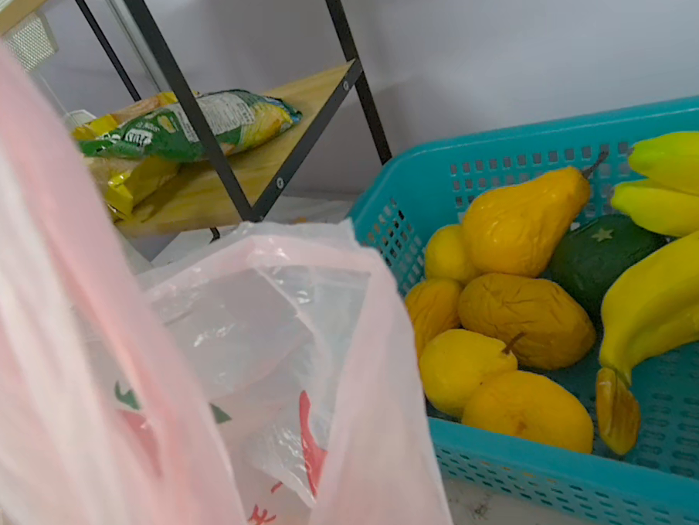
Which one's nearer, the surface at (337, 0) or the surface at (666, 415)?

The surface at (666, 415) is nearer.

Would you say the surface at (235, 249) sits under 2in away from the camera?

No

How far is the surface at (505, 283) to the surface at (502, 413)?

~4.1in

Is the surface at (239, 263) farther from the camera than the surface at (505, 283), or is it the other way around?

The surface at (505, 283) is more distant.

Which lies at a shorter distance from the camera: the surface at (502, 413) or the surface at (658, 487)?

Should be the surface at (658, 487).

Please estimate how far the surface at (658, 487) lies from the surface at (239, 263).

About 6.9in, straight-line.

